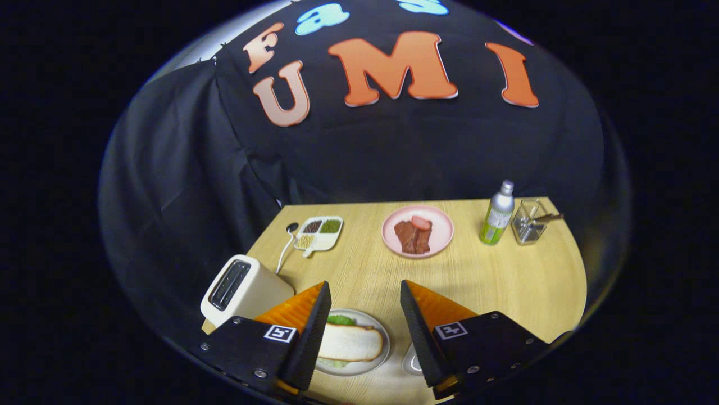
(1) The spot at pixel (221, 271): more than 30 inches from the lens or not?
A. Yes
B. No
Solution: B. No
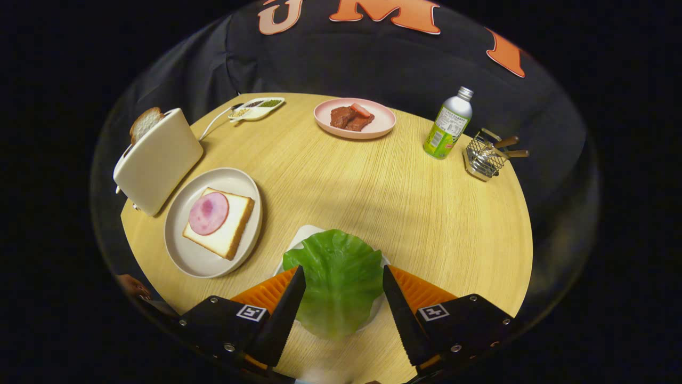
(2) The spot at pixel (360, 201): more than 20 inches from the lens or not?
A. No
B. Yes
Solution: A. No
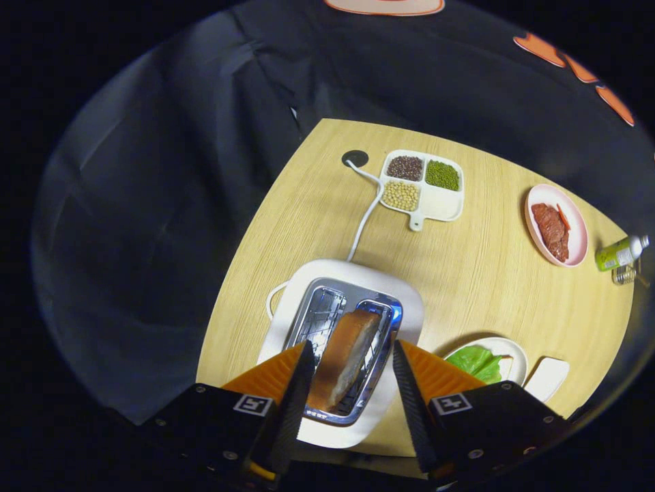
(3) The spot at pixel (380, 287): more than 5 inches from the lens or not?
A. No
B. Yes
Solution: B. Yes
